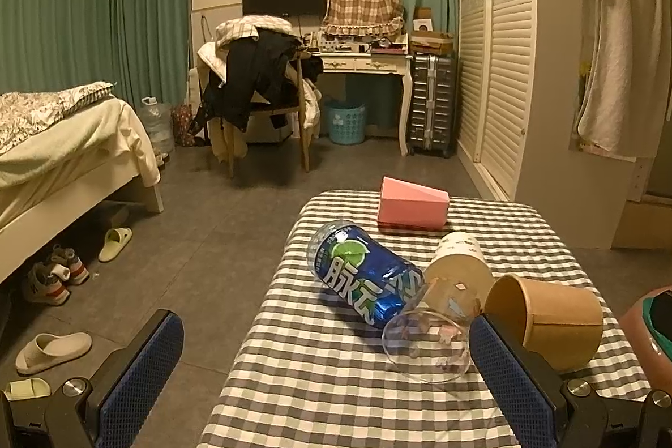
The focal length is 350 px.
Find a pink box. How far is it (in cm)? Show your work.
Pixel: (412, 212)
Edge pixels: (411, 229), (416, 184)
Size in the image = √((416 − 411)² + (229 − 184)²) = 45 px
Physical size ≈ 6.2 cm
Distance from the camera = focal length × physical size ÷ size in the image = 350 × 6.2 ÷ 45 = 48.2 cm
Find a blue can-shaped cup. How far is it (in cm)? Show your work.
Pixel: (364, 272)
Edge pixels: (338, 296), (381, 244)
Size in the image = √((381 − 338)² + (296 − 244)²) = 67 px
Physical size ≈ 6.0 cm
Distance from the camera = focal length × physical size ÷ size in the image = 350 × 6.0 ÷ 67 = 31.3 cm
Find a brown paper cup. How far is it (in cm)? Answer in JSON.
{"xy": [546, 320], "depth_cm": 20.2}
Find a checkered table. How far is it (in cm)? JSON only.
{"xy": [339, 439], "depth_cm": 20.5}
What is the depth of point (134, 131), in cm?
131.9
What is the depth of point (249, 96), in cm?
151.5
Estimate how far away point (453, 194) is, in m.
1.77
